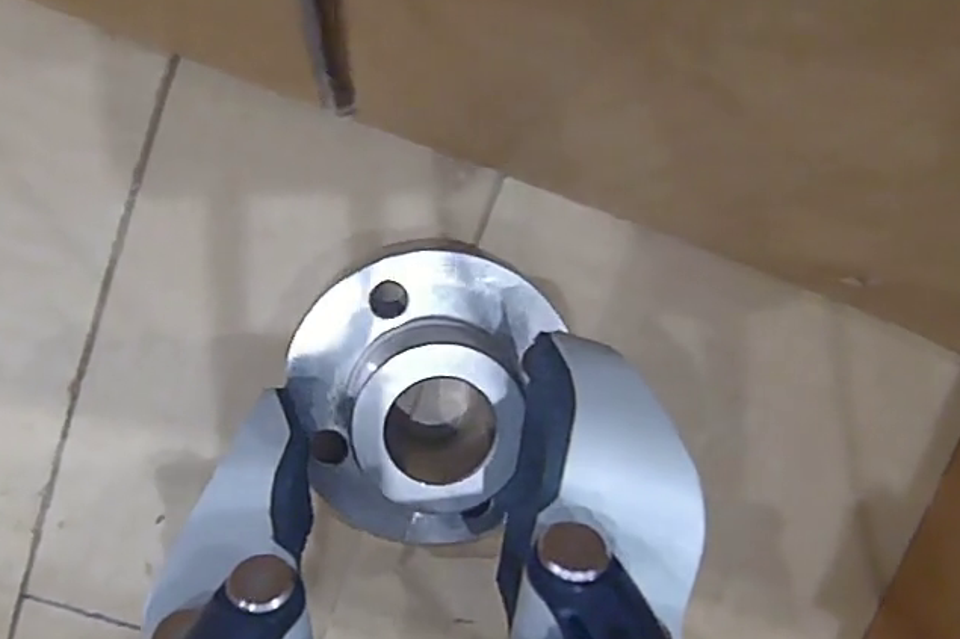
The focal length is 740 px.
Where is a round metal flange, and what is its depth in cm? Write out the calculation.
Location: (404, 363)
Edge pixels: (362, 529), (456, 248)
Span in pixels = √((456 − 362)² + (529 − 248)²) = 296 px
True span ≈ 5.3 cm
Distance = focal length × true span ÷ span in pixels = 740 × 5.3 ÷ 296 = 13.2 cm
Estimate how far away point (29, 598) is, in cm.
14.9
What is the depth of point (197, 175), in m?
0.136
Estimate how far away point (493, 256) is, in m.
0.141
